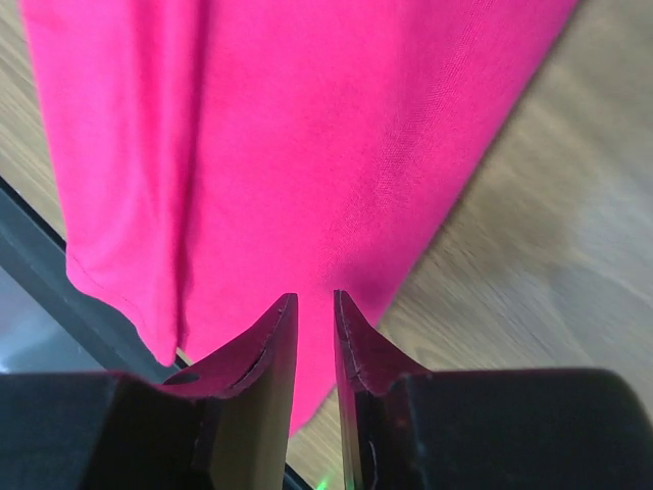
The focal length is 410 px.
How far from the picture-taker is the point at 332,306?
0.18 meters

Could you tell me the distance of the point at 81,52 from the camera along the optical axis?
17.7 cm

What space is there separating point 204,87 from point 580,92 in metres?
0.12

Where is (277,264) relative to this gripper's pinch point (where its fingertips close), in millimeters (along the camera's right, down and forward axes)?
(-18, -12, 36)

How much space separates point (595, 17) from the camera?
0.294 feet

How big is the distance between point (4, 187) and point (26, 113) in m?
0.11

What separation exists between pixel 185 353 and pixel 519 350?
0.21 metres

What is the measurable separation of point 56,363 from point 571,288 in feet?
1.73

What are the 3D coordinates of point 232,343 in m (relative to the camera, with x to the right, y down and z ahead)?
(-0.023, 0.023, 0.097)

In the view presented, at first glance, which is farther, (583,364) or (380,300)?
(380,300)

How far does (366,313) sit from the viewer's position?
17.3 cm

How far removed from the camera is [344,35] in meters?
0.12

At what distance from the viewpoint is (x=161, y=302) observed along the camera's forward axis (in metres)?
0.24

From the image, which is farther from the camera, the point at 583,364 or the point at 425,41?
the point at 583,364

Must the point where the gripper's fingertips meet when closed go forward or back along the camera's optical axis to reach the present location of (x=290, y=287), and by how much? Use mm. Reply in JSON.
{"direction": "forward", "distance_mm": 39}

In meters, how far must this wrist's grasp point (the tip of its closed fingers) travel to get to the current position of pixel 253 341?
0.05

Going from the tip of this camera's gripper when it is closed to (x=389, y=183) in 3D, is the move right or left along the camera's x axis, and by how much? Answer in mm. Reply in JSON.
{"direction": "right", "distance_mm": 25}

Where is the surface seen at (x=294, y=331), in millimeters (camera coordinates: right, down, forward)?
(-11, 27, 129)

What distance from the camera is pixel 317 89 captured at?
0.420 feet

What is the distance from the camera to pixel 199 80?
15.1cm

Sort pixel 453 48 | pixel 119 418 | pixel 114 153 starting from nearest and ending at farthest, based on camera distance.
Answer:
pixel 119 418
pixel 453 48
pixel 114 153

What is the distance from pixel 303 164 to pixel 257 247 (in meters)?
0.05

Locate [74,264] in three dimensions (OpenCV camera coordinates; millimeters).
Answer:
(-177, 12, 279)

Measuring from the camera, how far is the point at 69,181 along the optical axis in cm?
23.8

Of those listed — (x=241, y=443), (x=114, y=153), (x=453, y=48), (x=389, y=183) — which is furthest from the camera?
(x=114, y=153)

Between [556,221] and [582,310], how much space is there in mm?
33

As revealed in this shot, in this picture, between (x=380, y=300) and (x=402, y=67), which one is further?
(x=380, y=300)
